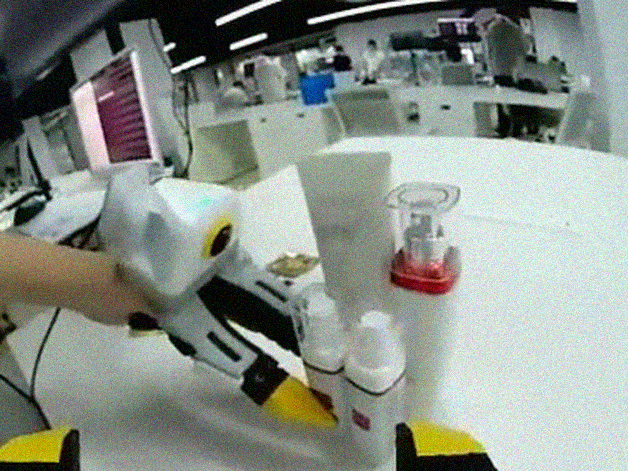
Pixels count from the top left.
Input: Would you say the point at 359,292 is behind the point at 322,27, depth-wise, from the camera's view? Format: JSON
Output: {"estimate": false}
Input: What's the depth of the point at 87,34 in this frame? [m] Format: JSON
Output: {"estimate_m": 0.474}
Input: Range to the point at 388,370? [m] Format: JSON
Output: {"estimate_m": 0.175}
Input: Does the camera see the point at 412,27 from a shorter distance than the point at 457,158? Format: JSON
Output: {"estimate": false}
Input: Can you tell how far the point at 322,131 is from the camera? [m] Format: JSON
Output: {"estimate_m": 2.717}
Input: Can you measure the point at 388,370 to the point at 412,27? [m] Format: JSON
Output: {"estimate_m": 6.213}
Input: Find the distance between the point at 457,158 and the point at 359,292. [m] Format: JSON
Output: {"estimate_m": 0.758}
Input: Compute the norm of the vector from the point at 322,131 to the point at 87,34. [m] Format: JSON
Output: {"estimate_m": 2.330}
